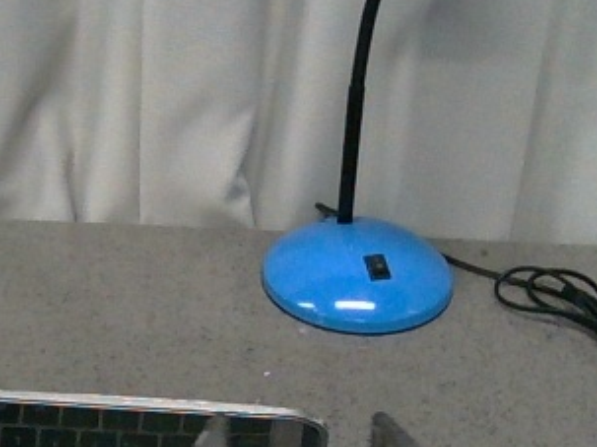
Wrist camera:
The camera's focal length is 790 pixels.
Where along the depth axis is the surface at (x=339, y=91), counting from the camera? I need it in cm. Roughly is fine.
62
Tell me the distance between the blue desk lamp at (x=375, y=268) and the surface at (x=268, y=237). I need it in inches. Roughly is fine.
5
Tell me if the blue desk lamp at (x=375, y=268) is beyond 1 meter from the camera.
no
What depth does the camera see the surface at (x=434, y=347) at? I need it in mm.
537
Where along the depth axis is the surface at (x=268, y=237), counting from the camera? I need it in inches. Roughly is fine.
26
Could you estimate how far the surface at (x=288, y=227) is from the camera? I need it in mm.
677
